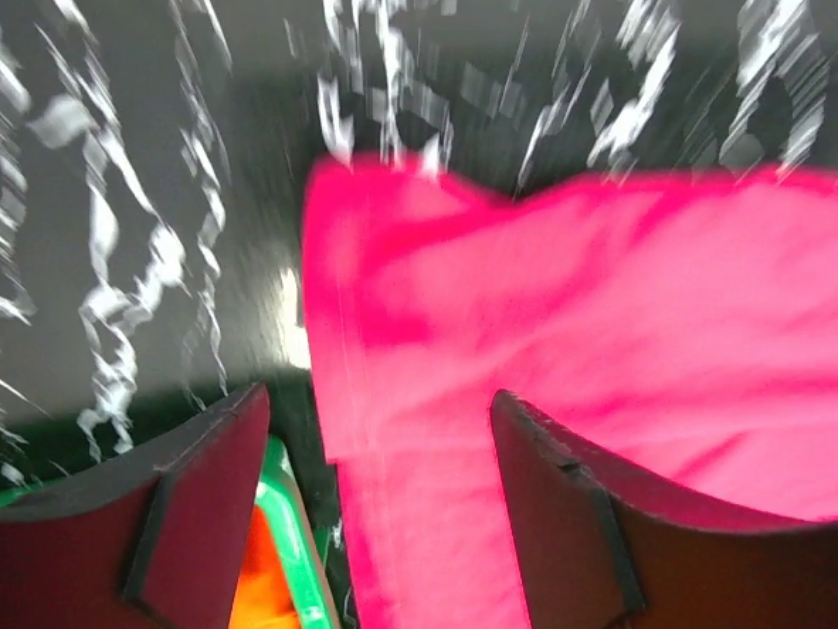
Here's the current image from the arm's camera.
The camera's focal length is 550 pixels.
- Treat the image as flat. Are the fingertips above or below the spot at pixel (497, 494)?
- above
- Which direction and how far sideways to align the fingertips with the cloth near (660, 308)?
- 11.6 cm to the right
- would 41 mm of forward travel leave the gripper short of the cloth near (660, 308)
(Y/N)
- Y
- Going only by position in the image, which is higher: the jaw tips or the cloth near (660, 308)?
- the cloth near (660, 308)
